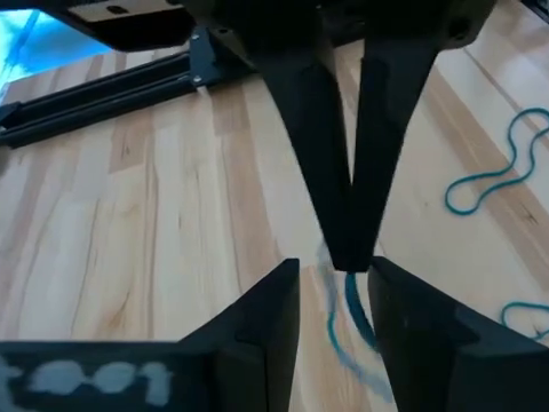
the depth at the surface at (484, 337)? Reply in plain English.
=> The camera sees the surface at (484, 337) at a depth of 2.3in.
If you measured straight from the surface at (235, 103) to the surface at (484, 337) with a ruler, what would you get? Reply in plain English.
=> The surface at (484, 337) lies at a distance from the surface at (235, 103) of about 17.4in.
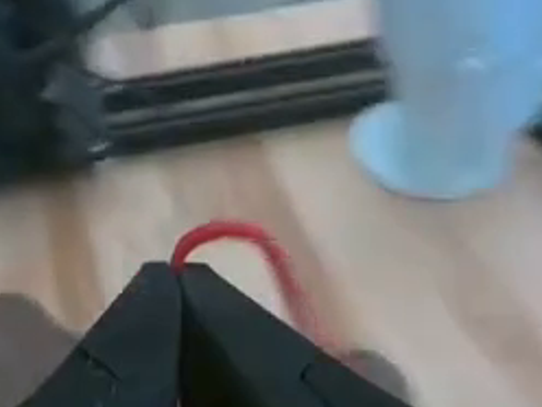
the depth at the surface at (368, 134)? Reply in plain English.
=> The camera sees the surface at (368, 134) at a depth of 21.4in.
If you measured straight from the surface at (368, 134) to the surface at (156, 73) with a ruler, what would you get? Reply in plain English.
=> The surface at (156, 73) lies at a distance from the surface at (368, 134) of about 6.9in.
